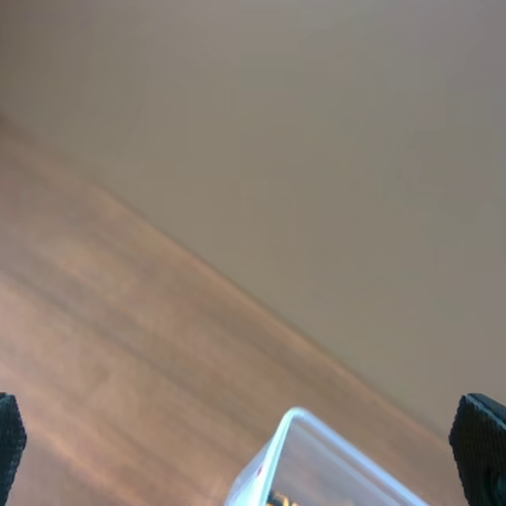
<question>To point the jaws dead-on at the container located at column 318, row 443, how much should they move horizontally and vertically in the end effector's frame in centimetres?</question>
<answer>6.3 cm to the right; 23.2 cm down</answer>
<question>fingertips to the container located at column 318, row 443, forward component along the tool axis only in centimetres?</question>
<answer>~19.7 cm</answer>
